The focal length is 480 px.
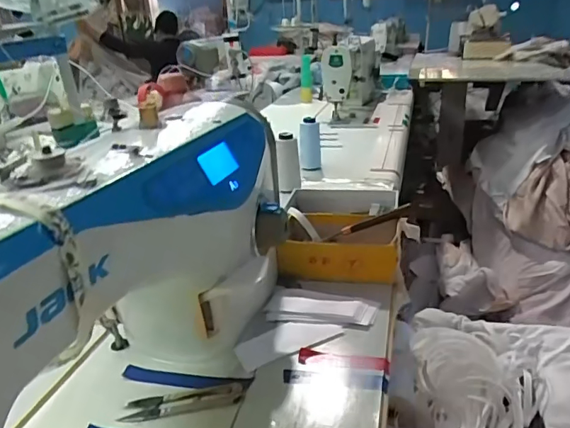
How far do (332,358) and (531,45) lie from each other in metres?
2.068

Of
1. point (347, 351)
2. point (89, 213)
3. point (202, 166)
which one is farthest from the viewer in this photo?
point (347, 351)

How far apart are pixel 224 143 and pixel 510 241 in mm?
1356

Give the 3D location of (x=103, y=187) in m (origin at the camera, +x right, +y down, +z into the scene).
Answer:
(-0.110, -0.016, 0.299)

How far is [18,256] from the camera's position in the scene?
243 millimetres

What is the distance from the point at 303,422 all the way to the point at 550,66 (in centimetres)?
206.6

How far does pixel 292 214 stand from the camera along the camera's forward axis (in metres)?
0.647

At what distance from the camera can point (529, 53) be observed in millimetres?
1997

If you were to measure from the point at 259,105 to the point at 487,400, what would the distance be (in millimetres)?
1664

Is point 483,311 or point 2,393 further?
point 483,311

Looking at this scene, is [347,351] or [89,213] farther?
[347,351]

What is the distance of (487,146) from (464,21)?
1116 mm

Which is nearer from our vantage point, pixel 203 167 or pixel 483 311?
pixel 203 167

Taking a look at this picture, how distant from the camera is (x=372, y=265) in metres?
0.563

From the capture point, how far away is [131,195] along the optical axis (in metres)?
0.316

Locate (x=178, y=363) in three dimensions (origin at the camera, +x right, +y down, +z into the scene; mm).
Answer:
(-104, 147, 477)

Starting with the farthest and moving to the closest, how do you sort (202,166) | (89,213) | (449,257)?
(449,257), (202,166), (89,213)

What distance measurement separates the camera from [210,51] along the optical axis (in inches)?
86.48

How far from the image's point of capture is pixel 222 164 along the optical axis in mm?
418

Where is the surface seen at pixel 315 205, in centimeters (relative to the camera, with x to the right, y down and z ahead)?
(4.7, -1.4, 73.9)

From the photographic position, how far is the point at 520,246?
1505 millimetres

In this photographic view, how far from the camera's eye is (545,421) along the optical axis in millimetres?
631

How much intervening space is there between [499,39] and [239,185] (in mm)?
2356
